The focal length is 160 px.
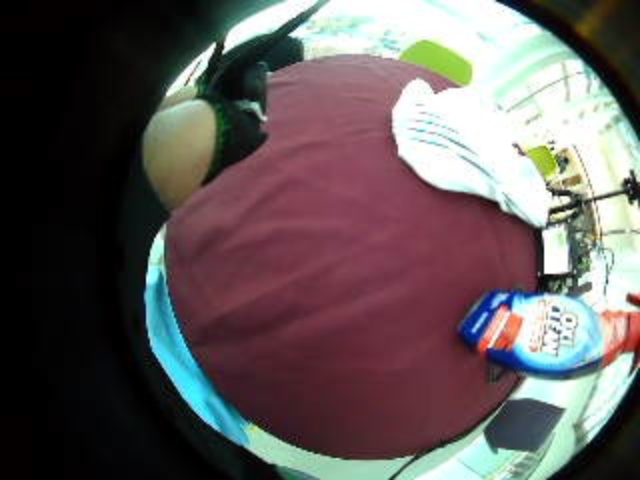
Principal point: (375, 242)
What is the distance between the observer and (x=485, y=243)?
188 mm

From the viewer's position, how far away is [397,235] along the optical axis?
15.5 centimetres

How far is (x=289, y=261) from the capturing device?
120mm

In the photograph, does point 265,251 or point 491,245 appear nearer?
point 265,251

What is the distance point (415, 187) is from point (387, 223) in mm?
58

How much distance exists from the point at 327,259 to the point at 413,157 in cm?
13.7

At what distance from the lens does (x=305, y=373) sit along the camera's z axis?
0.101m

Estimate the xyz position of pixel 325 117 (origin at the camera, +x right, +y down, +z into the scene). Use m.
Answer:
(-0.064, -0.160, 0.163)

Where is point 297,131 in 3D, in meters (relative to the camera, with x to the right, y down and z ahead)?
(-0.091, -0.129, 0.148)

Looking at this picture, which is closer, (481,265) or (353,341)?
(353,341)

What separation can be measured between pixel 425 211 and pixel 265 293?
0.564ft

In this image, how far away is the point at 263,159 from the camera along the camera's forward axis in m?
0.130

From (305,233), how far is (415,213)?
10.8cm

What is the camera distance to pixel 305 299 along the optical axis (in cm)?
11.7

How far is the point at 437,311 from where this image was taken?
15.0 cm

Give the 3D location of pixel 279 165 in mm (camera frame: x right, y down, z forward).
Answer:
(-96, -77, 134)

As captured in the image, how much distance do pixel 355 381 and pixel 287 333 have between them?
7.6cm

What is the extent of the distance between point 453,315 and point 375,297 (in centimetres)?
9.3

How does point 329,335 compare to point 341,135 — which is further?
point 341,135

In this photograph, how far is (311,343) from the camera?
4.33 inches

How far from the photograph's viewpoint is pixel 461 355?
0.484ft
